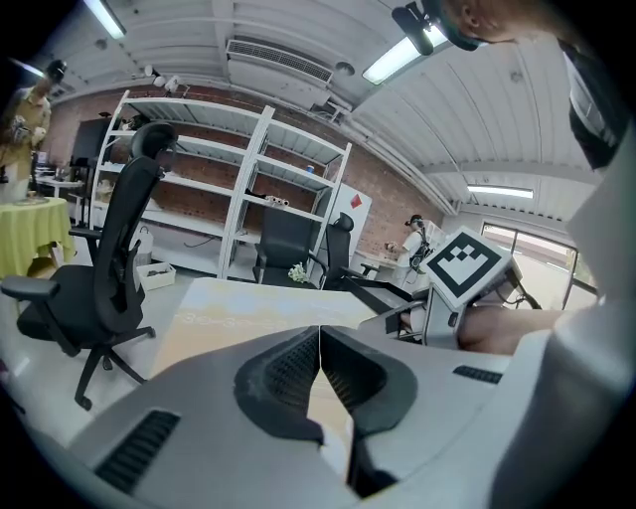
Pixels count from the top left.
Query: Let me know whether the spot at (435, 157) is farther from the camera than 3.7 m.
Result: no
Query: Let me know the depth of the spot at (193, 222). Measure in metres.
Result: approx. 1.42 m
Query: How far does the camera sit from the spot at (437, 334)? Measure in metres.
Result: approx. 0.09 m
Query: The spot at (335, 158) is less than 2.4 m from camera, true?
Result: yes
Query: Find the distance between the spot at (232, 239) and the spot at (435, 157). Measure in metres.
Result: approx. 3.53 m
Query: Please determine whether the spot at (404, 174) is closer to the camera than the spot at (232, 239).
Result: no
